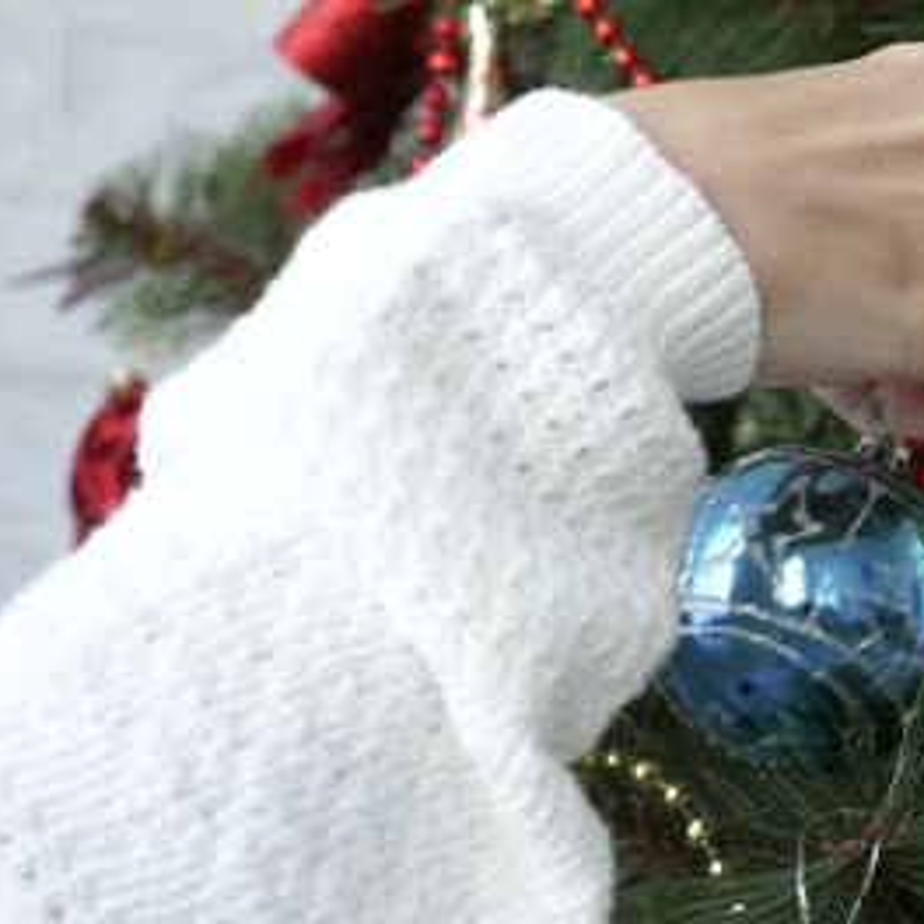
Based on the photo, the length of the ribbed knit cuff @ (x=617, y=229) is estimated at 80 mm.
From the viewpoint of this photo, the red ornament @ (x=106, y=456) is 1141 mm away.
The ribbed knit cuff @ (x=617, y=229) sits 675 mm from the camera.
